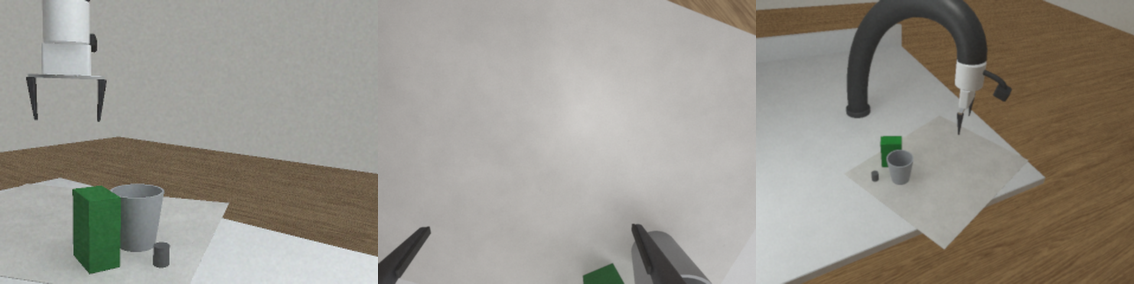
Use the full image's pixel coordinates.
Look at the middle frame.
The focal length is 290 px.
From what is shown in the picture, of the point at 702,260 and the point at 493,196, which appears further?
the point at 702,260

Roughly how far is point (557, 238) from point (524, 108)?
15.4cm

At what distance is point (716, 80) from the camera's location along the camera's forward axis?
0.922 feet

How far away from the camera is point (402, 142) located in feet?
0.977

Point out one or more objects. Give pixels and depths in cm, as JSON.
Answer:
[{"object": "cup", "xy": [673, 256], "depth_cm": 28.2}]

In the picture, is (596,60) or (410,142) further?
(410,142)

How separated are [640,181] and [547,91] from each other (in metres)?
0.138

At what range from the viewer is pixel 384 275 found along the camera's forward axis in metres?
0.108

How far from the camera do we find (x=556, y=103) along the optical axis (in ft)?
0.941

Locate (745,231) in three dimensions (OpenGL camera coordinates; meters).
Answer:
(0.206, -0.103, -0.335)

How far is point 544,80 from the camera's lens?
279 millimetres

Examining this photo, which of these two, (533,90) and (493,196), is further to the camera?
(493,196)

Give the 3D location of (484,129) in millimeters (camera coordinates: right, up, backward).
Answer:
(-83, 13, -294)

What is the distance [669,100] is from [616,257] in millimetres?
191

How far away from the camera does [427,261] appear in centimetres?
34.4

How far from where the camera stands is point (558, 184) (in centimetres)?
31.4

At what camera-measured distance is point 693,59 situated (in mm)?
275

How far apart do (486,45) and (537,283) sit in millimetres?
278
